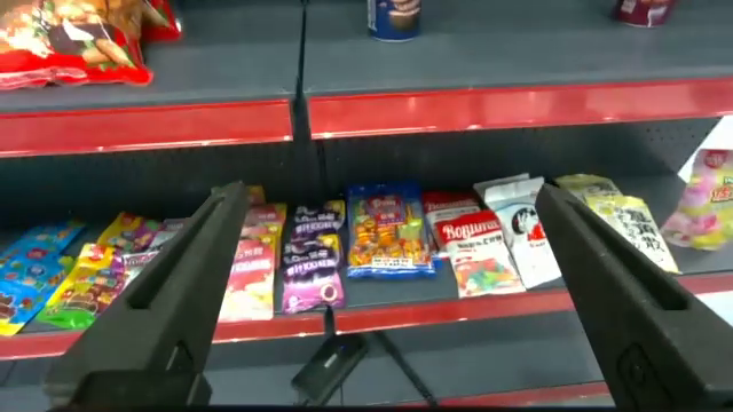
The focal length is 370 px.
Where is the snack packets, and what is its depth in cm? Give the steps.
Location: (389, 234)
Edge pixels: (349, 231), (424, 228)
Span in pixels = √((424 − 349)² + (231 − 228)²) = 75 px
Real span ≈ 14.5 cm
Depth = focal length × real span / span in pixels = 370 × 14.5 / 75 = 71.5 cm
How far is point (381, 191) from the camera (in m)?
0.798
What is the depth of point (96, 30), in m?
0.373
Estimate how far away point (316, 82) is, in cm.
37.3
